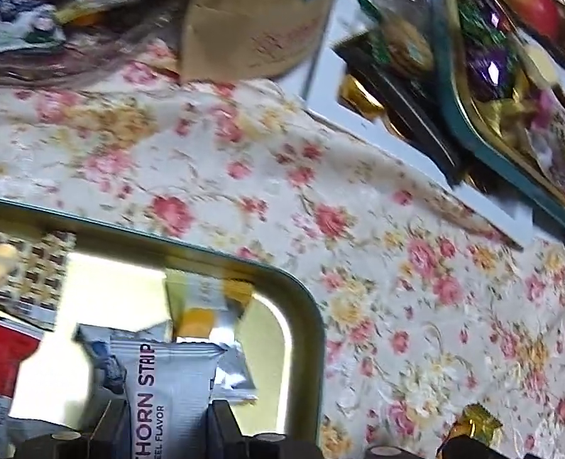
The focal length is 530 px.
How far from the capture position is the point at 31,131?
0.271m

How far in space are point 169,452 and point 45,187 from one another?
19.7cm

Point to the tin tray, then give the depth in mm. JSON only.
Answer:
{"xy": [300, 317], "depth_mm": 302}

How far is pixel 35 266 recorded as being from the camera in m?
0.246

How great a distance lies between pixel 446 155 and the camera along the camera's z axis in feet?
1.266

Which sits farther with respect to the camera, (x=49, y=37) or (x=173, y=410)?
(x=49, y=37)

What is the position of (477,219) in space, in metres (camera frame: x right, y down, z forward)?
(0.153, -0.011, 0.395)

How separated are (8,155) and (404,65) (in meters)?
0.285

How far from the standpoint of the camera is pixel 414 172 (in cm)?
36.8

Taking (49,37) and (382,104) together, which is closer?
(49,37)

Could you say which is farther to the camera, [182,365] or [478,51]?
[478,51]

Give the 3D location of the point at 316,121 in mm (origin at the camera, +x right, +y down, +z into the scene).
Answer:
(25, -74, 359)

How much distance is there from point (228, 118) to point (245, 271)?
9.6 centimetres

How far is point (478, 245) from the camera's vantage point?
16.20 inches

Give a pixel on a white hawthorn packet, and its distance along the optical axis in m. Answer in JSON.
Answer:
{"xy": [169, 430], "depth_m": 0.135}

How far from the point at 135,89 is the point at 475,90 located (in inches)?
9.54

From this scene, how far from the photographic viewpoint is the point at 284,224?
33.5 cm

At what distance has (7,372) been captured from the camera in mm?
222

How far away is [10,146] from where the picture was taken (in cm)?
26.8
